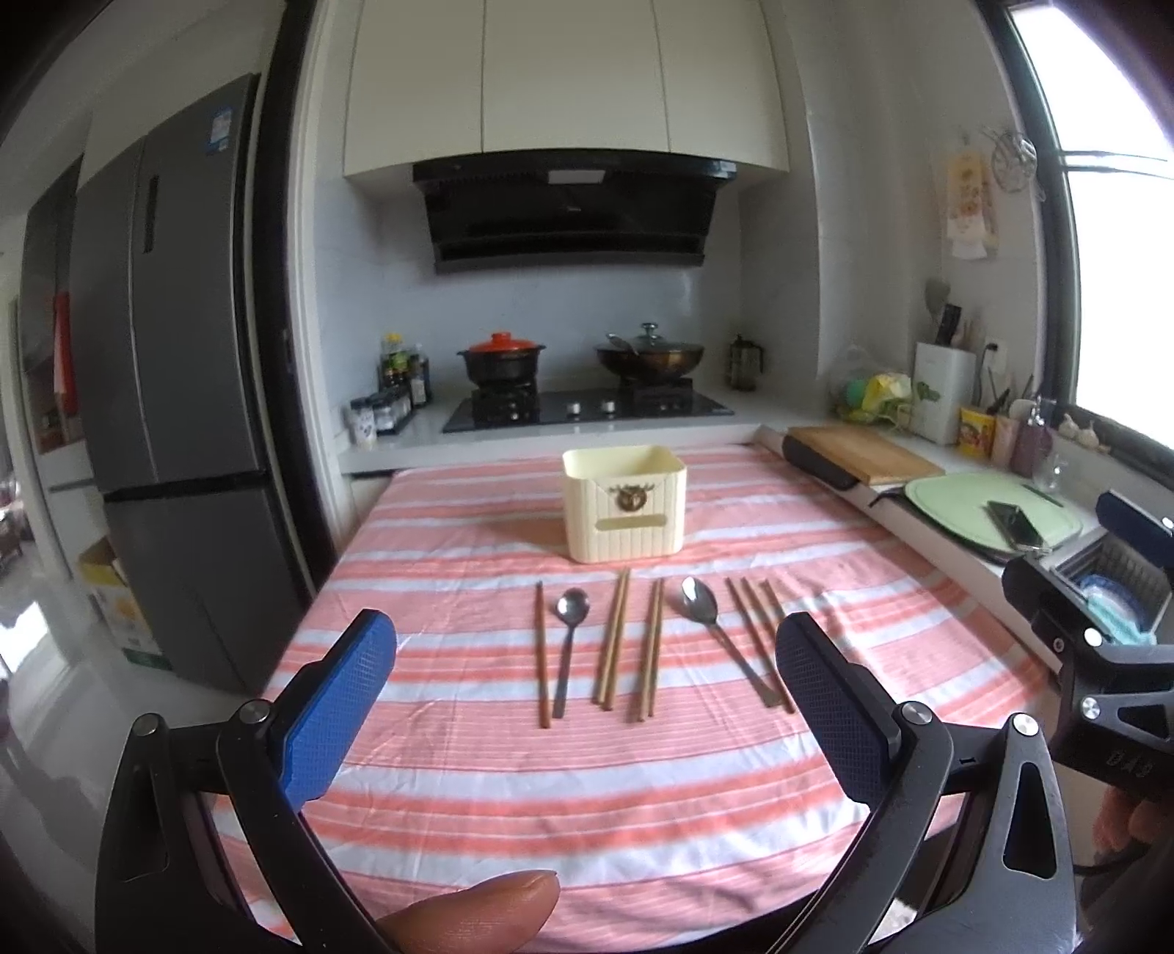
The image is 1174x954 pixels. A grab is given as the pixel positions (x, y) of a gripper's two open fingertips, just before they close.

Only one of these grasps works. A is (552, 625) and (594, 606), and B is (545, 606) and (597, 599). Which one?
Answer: B

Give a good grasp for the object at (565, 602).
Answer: [[547, 612], [592, 598]]

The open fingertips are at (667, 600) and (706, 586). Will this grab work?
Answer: Yes

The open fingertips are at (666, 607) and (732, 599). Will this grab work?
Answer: Yes

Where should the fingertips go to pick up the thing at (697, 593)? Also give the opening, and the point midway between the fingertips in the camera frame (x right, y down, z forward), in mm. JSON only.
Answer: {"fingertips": [[676, 605], [721, 597]], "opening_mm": 57, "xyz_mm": [135, 134, 507]}

